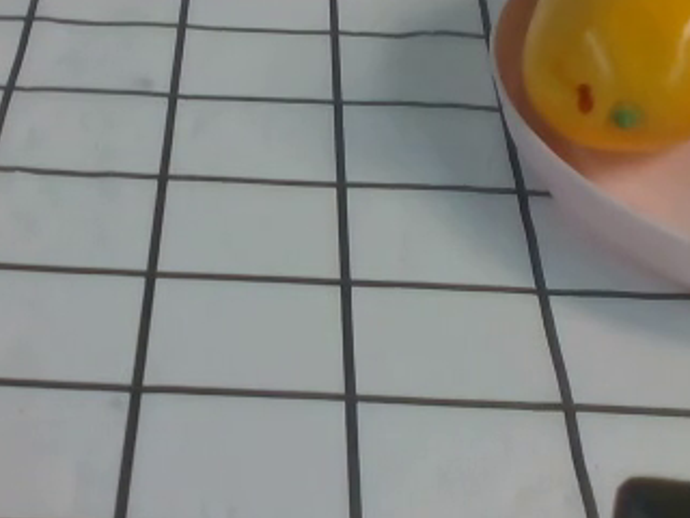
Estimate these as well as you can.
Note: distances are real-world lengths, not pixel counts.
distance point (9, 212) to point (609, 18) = 15.2 cm
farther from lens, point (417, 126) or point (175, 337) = point (417, 126)
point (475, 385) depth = 29.0 cm
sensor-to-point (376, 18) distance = 40.6 cm
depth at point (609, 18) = 31.7 cm
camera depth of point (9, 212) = 32.3 cm
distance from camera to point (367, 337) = 29.9 cm
